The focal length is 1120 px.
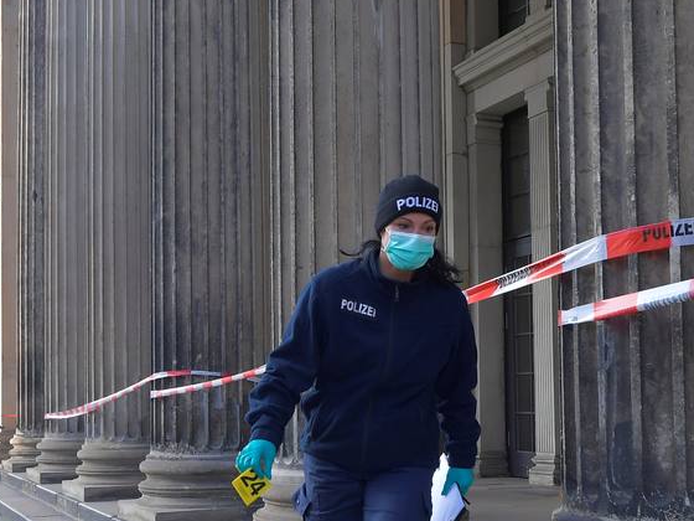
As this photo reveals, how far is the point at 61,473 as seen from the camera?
41.2ft

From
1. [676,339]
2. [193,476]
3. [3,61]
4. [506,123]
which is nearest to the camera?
[676,339]

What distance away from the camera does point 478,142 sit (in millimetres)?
14666

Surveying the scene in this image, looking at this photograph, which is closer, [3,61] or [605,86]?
[605,86]

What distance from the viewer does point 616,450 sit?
3175 mm

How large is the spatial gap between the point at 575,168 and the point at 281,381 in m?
1.11

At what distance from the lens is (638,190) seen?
322 centimetres

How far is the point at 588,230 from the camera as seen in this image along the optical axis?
11.1 feet

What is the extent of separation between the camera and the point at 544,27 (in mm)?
12891

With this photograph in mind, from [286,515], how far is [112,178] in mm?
6458

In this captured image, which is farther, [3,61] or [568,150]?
[3,61]

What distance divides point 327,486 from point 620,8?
166 centimetres

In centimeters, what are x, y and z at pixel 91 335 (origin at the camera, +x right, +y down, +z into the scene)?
(-264, 78, 1162)

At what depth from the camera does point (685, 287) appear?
9.90 feet

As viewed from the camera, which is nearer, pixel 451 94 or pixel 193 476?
pixel 193 476

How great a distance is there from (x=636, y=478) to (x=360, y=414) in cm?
82

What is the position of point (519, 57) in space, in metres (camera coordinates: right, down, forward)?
(2.09, -2.42, 13.66)

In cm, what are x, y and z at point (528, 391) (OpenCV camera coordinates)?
(228, 164, 1384)

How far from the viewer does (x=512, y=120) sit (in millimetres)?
14654

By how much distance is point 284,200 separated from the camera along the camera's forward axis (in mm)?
6153

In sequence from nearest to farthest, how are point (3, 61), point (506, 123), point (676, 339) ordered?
point (676, 339) → point (506, 123) → point (3, 61)

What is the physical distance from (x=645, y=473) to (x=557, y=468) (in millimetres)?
8928

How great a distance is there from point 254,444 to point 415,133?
10.3ft
